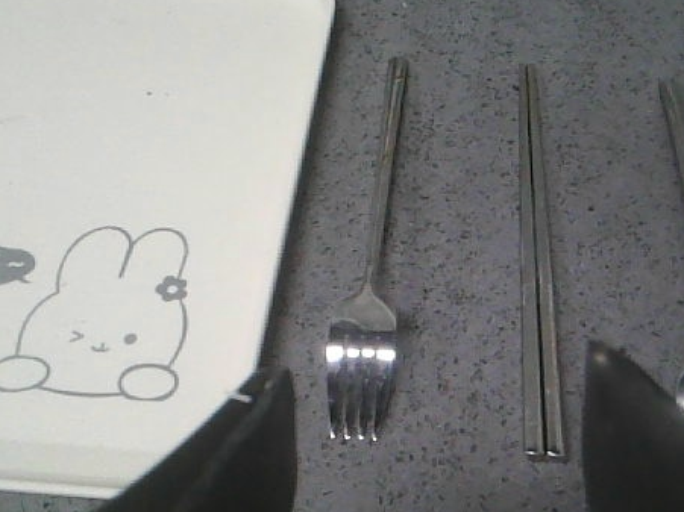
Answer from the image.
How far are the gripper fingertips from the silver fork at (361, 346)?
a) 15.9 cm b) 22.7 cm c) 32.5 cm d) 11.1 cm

a) 15.9 cm

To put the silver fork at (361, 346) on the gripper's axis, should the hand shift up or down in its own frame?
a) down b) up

a) down

